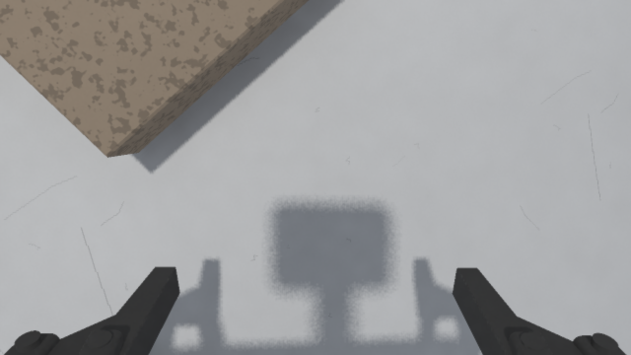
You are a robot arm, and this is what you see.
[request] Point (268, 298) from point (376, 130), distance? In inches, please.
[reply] 3.5 in.
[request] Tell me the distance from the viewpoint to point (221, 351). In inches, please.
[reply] 6.5 in.
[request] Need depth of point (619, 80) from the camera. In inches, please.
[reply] 7.3 in.
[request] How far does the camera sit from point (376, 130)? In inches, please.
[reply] 6.6 in.
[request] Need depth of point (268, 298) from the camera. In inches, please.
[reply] 6.5 in.
